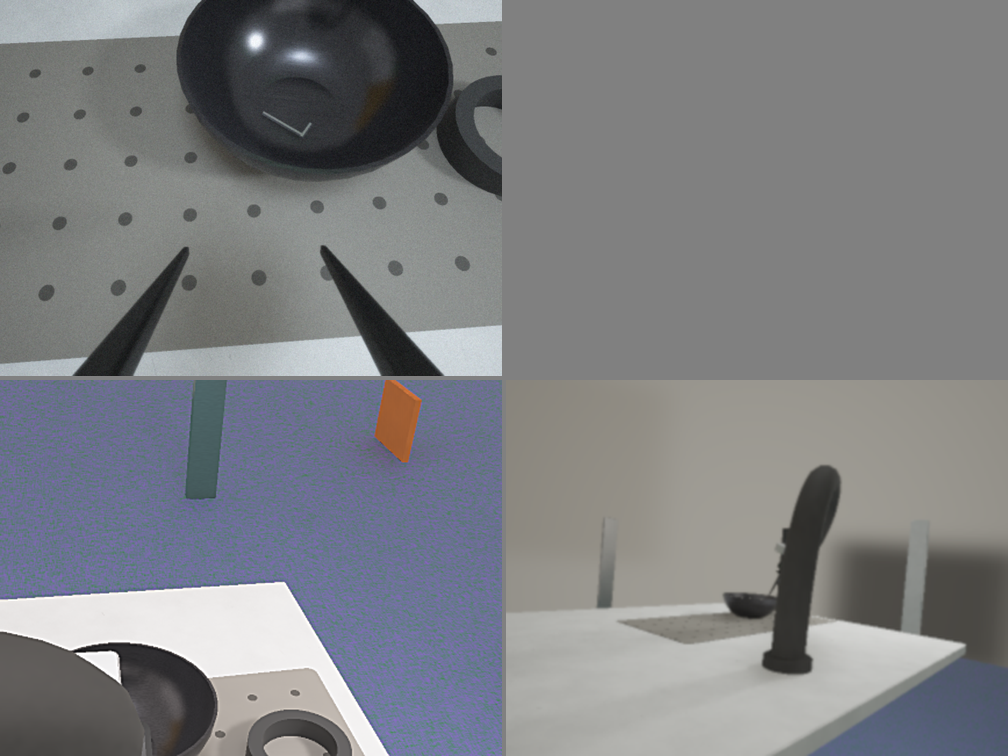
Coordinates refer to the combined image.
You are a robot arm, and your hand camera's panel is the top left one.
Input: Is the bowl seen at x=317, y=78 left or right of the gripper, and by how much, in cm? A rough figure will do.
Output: 6 to the right
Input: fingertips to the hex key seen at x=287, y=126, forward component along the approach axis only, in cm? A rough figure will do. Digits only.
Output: 13
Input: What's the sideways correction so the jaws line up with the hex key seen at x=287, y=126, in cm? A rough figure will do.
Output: 3 to the right
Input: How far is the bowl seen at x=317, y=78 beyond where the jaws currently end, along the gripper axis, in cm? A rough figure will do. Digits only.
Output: 17
